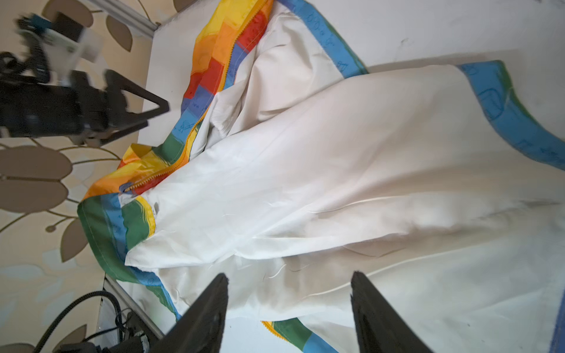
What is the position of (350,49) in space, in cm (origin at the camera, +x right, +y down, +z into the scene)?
(7.5, -14.1, 24.4)

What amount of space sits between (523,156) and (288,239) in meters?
0.220

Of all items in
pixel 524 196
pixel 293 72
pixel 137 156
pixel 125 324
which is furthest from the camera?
pixel 125 324

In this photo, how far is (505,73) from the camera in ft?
0.517

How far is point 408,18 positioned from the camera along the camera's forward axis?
0.701 ft

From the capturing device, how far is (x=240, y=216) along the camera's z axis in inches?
10.22

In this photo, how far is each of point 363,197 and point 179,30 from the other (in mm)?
607

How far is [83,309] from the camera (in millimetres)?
578

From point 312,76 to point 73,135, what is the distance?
11.98 inches

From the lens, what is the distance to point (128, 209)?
1.135 ft

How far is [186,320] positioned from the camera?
6.5 centimetres

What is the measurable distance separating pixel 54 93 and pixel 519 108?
1.494ft

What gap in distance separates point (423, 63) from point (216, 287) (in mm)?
254

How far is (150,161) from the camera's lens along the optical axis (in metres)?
0.366

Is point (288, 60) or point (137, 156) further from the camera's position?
point (137, 156)

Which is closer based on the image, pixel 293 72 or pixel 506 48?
pixel 506 48

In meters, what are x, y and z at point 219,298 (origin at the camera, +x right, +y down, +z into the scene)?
(-0.030, 0.051, 0.084)

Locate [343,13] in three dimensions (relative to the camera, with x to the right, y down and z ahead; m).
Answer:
(0.069, -0.192, 0.257)

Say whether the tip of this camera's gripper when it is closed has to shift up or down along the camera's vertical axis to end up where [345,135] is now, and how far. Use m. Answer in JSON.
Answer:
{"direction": "up", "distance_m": 0.086}

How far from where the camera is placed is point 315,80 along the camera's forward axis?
264 millimetres

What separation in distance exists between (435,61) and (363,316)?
23.0 centimetres

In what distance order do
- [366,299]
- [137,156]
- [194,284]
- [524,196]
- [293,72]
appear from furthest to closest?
[137,156] → [194,284] → [293,72] → [524,196] → [366,299]

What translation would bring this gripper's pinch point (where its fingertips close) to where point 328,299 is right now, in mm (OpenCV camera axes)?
(40, 67, 100)

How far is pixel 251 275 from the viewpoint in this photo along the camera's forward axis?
270 millimetres

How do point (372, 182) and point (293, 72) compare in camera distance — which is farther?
point (293, 72)

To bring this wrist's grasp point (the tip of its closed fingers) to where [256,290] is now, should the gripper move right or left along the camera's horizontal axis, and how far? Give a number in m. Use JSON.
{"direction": "left", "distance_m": 0.040}

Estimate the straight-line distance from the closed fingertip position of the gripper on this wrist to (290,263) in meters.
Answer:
0.158
